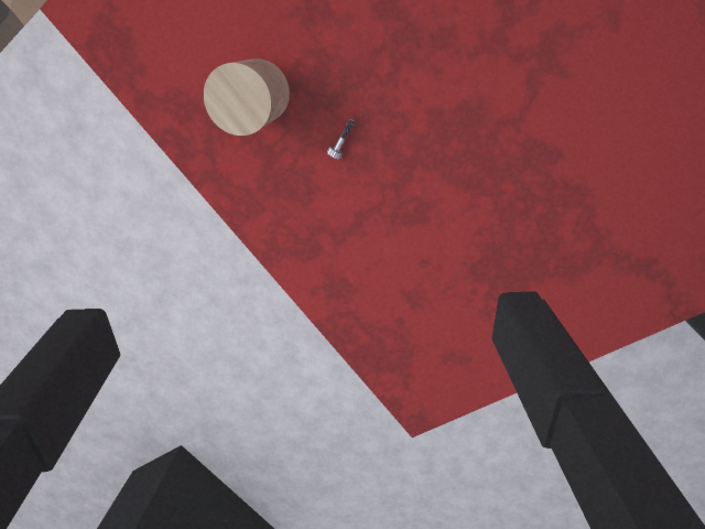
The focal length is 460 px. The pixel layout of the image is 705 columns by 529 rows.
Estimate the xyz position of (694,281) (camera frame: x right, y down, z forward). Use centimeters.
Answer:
(29.3, 1.5, 39.4)

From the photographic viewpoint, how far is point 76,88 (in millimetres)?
1168

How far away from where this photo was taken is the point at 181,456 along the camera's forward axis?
1.693 metres

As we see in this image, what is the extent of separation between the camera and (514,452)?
1567 millimetres

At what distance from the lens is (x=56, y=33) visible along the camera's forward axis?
1113 mm

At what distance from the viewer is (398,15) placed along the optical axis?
1.076ft

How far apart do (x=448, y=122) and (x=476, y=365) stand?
0.237m

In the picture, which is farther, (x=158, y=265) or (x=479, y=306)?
(x=158, y=265)

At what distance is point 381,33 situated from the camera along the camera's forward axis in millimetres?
334

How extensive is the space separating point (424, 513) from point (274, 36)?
1829 mm

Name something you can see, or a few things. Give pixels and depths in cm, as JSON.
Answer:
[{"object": "cylinder", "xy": [246, 95], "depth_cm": 31.0}, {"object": "bolt", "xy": [342, 139], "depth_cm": 36.3}]

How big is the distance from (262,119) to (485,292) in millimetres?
244

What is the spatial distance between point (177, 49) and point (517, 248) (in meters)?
0.318

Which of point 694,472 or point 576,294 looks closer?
point 576,294

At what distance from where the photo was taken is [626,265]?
394mm

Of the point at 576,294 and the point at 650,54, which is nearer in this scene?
the point at 650,54

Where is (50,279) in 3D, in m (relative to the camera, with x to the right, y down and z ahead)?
(-0.949, 0.047, 1.444)

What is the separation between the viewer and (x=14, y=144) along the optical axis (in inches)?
49.37
